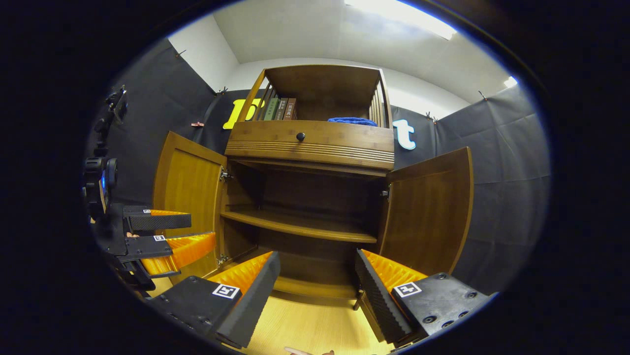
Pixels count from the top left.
The point at (290, 206) sits 79.0 cm from the camera.
The point at (362, 98) sits 77.1 cm from the camera.
The point at (344, 265) sits 68.9 cm from the camera.
The point at (292, 72) sits 62.1 cm from the camera.
The point at (247, 208) sits 66.1 cm from the camera.
